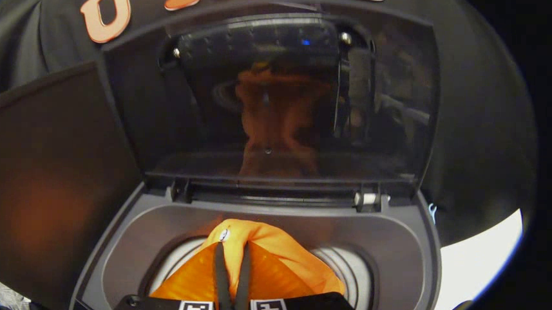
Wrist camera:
### At what distance from the camera does the washing machine located at column 394, row 243 appear?
0.19 m

### At what distance from the camera does the spot at pixel column 209, row 197 appear?
0.24 m

### At what distance from the camera does the orange garment located at column 276, row 265 appear?
0.11 m

### At what distance from the camera does the spot at pixel column 128, row 254 appear?
0.17 m

### At what distance from the camera does the spot at pixel column 349, row 248 appear?
0.23 m

